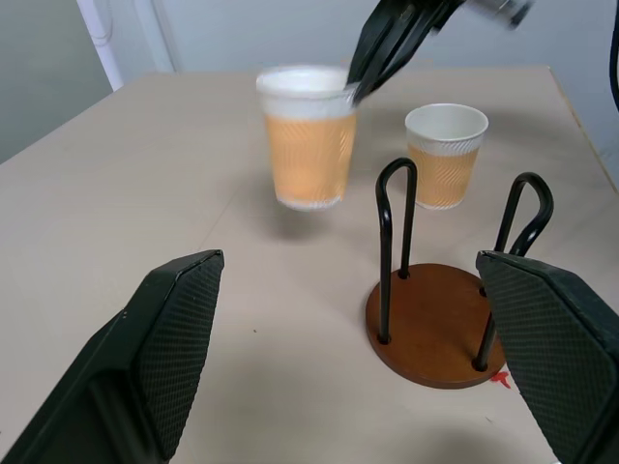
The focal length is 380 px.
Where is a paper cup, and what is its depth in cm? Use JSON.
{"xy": [435, 139], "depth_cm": 33.8}
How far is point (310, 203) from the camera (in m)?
0.30
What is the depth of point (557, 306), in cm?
7.1
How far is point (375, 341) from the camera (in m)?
0.27
